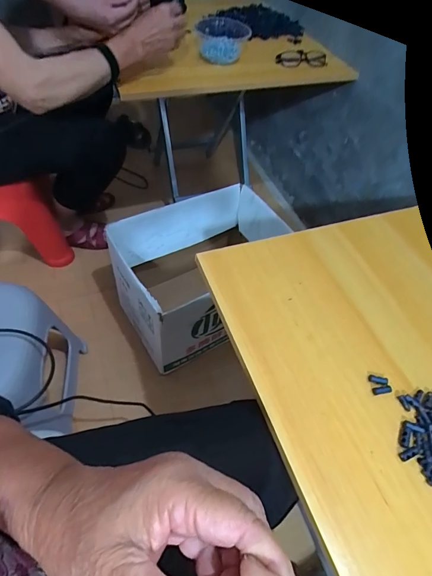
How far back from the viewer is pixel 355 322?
422 millimetres

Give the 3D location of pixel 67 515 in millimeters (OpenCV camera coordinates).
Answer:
(-77, 119, 182)

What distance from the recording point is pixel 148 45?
0.726 m

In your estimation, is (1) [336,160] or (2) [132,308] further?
(1) [336,160]

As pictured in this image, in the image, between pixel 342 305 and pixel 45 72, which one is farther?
pixel 45 72

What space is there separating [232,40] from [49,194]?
627 millimetres

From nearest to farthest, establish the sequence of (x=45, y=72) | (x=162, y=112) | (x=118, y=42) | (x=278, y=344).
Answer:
(x=278, y=344), (x=45, y=72), (x=118, y=42), (x=162, y=112)

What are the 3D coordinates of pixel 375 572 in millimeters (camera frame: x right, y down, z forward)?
(129, 230, 281)

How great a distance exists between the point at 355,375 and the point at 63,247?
0.897 metres

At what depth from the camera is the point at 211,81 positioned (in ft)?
2.817

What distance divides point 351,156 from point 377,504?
937 mm

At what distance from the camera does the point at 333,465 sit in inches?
12.65

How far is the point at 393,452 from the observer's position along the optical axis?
0.332 m

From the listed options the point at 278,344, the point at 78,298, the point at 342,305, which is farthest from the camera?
the point at 78,298

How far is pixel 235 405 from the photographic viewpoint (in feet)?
1.288

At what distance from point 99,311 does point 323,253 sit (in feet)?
2.280

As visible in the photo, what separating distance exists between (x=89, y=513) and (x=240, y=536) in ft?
0.256

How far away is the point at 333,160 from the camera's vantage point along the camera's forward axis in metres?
1.071

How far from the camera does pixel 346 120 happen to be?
1001 millimetres

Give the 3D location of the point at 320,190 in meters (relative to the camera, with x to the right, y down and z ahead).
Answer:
(0.351, -0.329, 1.170)

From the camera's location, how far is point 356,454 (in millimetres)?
328

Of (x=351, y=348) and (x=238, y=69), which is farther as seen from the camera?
(x=238, y=69)

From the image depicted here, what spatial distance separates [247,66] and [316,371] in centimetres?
84.8
